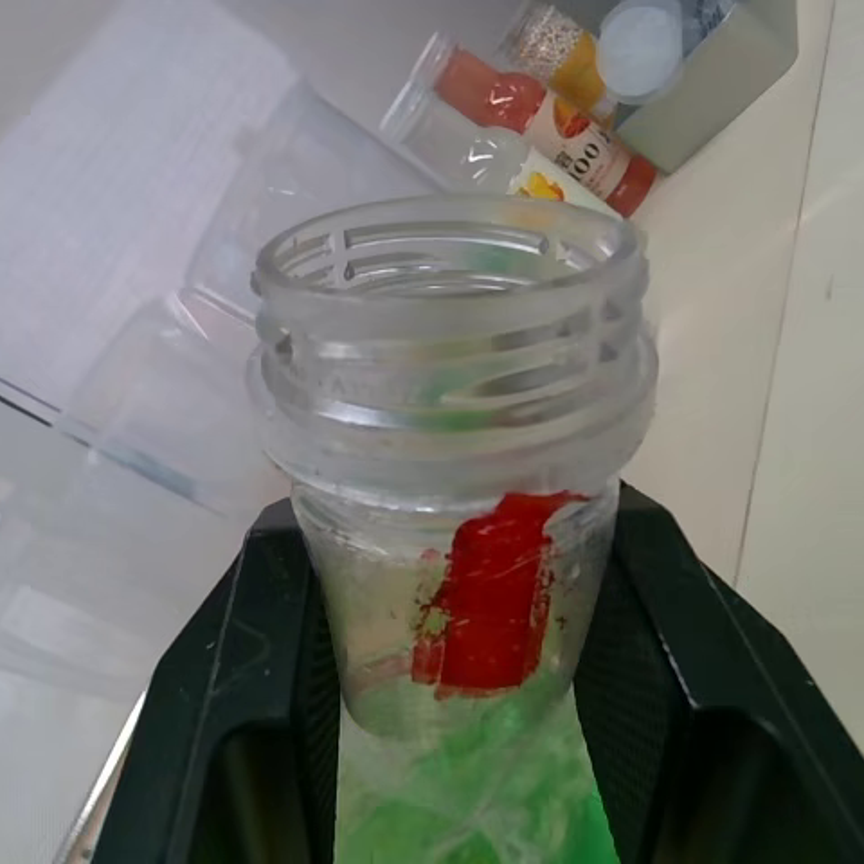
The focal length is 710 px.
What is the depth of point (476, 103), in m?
0.52
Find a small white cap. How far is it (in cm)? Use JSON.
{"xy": [641, 31], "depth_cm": 44.3}
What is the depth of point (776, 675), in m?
0.06
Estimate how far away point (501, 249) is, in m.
0.08
